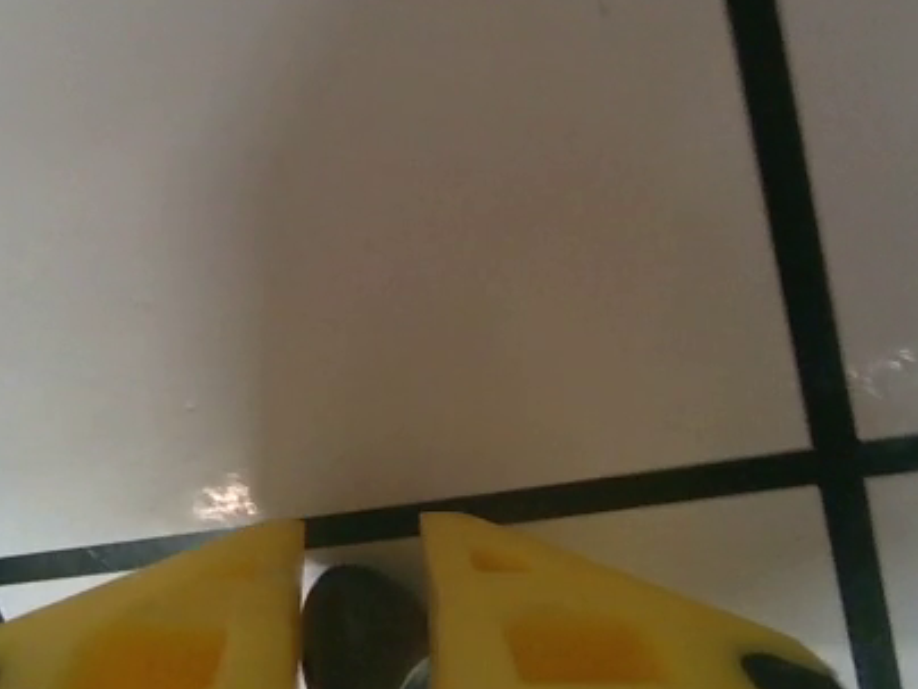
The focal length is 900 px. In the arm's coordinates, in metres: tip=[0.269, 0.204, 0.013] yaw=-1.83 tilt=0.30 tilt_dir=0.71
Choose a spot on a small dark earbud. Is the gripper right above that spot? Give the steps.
Small dark earbud: pixel (357, 658)
Going straight down, the gripper lands at: (370, 548)
Offset right in the picture ≈ 0.000 m
Offset up in the picture ≈ -0.009 m
Picture right, in the arm's axes = (cos(yaw), sin(yaw)) = (cos(-1.83), sin(-1.83)) = (-0.256, -0.967)
Picture up, in the arm's axes = (-sin(yaw), cos(yaw)) = (0.967, -0.256)
Move = offset right · picture right + offset up · picture up = 0.000 · (-0.256, -0.967) + (-0.009) · (0.967, -0.256) = (-0.009, 0.002) m
Goal = tip + move = (0.269, 0.204) + (-0.009, 0.002) = (0.260, 0.206) m
Distance to move = √((-0.009)² + 0.002²) = 0.009 m
Lined up (within 0.02 m)? 0.009 < 0.02, so yes
